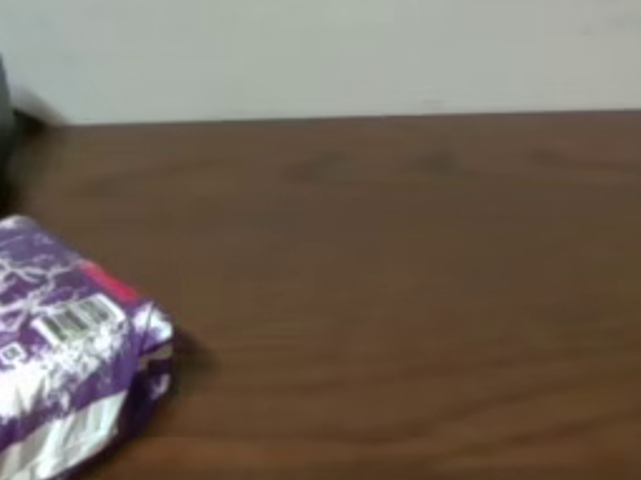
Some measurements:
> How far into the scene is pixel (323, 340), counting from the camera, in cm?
The estimated depth of pixel (323, 340) from the camera is 38.4 cm.
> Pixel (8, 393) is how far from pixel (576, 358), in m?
Measured point to point, pixel (576, 358) and pixel (8, 393) are 0.241 m apart.
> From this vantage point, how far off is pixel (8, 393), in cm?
The camera sees pixel (8, 393) at a depth of 27.5 cm.
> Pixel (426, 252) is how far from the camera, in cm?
Pixel (426, 252) appears at a camera distance of 44.8 cm.
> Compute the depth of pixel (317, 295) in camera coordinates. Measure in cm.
Looking through the camera, pixel (317, 295) is about 41.6 cm away.
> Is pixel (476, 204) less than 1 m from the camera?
Yes
